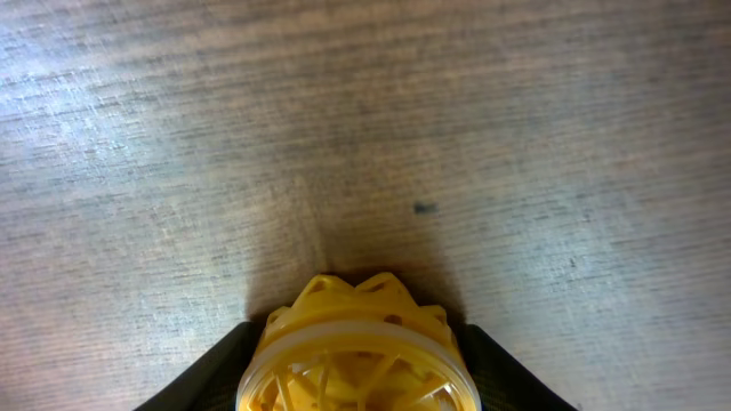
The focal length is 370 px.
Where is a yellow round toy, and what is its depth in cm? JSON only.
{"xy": [356, 353], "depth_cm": 7.2}
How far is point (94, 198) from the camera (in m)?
0.084
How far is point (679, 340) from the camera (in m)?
0.102
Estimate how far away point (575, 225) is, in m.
0.088
